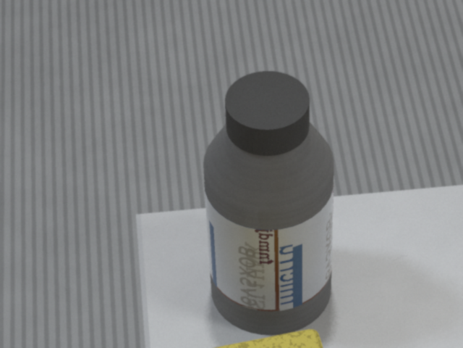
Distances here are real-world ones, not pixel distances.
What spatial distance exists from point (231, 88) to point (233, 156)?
2.4 centimetres

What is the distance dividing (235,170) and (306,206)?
0.029 metres

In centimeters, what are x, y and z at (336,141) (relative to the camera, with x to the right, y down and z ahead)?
(11.2, -3.5, 172.7)

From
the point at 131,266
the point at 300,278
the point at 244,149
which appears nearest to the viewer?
the point at 244,149

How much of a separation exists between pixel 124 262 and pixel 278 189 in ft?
3.457

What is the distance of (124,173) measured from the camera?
170.3 cm

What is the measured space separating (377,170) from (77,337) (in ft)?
1.211

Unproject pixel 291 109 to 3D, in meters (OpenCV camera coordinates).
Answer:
(0.021, -0.023, 0.568)

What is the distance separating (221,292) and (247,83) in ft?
0.302

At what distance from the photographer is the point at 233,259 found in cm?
60.4

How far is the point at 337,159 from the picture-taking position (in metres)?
1.707

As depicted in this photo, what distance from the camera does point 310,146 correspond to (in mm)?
580

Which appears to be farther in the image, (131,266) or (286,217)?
(131,266)

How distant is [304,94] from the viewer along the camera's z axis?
22.54 inches

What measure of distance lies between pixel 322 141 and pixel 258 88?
3.3 centimetres

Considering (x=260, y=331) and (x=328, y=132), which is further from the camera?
(x=328, y=132)

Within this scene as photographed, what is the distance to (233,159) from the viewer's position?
0.577m

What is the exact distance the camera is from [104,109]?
1771 millimetres

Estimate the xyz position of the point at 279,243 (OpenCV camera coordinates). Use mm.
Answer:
(18, 25, 591)

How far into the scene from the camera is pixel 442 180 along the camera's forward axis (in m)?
1.683

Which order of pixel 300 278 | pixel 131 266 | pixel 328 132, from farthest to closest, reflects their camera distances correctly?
pixel 328 132
pixel 131 266
pixel 300 278

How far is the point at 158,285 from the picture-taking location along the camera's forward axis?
649 millimetres
